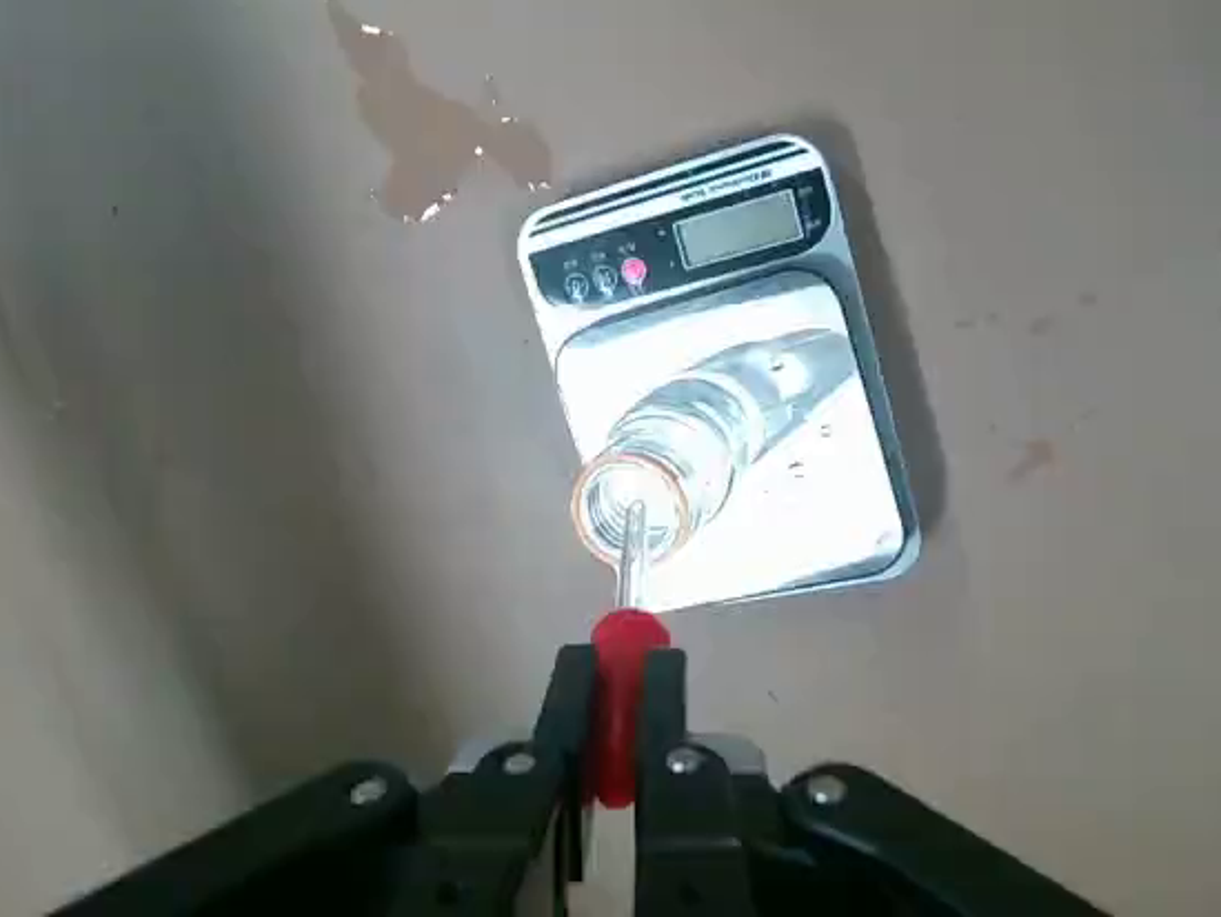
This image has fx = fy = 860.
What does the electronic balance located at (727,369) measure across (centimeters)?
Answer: roughly 14.2 cm
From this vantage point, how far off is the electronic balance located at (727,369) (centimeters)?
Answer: 37.6 cm from the camera.
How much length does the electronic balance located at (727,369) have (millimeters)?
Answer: Around 200 mm, longest side.
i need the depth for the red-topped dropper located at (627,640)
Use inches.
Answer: The red-topped dropper located at (627,640) sits about 5.9 in away.
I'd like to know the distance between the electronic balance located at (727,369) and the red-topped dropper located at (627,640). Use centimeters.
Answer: The distance is about 23.4 cm.
